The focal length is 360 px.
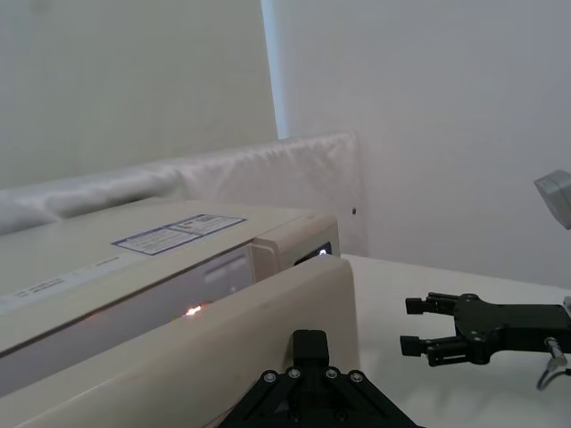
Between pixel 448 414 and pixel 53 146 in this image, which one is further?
pixel 53 146

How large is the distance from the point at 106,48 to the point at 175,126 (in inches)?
6.65

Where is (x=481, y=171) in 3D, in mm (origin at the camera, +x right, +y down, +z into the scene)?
(425, -94, 777)

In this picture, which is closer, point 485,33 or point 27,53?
point 27,53

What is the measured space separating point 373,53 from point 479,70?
9.27 inches

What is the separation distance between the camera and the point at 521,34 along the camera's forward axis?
678mm

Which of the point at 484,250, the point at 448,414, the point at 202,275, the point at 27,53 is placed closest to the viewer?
the point at 202,275

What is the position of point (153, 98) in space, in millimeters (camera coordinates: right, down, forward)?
(-244, -210, 637)

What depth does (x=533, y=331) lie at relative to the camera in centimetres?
30.8

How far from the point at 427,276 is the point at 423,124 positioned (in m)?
0.353

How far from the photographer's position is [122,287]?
0.189 meters

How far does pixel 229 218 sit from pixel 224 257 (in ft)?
0.270

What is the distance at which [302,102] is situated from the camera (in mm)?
949

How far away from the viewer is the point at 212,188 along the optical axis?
571 millimetres

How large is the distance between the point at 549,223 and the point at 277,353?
31.36 inches

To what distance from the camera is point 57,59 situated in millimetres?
504

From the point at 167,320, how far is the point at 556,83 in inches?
31.79

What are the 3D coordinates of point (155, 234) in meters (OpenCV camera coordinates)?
(-0.109, 0.016, 0.289)

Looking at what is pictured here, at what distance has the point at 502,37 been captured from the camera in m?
0.696

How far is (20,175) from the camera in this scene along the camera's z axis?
467 mm

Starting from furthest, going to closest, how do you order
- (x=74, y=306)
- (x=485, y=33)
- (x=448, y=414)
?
(x=485, y=33), (x=448, y=414), (x=74, y=306)

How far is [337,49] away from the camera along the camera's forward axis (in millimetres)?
868
